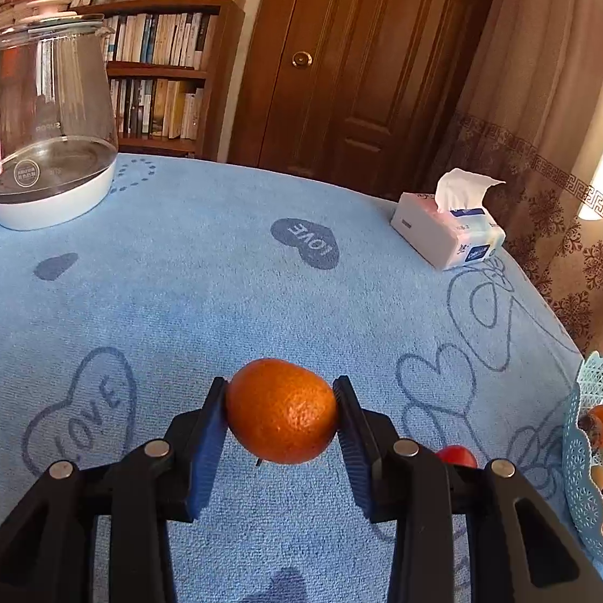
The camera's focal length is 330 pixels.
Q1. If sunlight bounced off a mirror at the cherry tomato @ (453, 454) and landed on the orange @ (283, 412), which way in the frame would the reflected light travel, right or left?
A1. left

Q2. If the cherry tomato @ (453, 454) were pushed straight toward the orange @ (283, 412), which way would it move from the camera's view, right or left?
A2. left

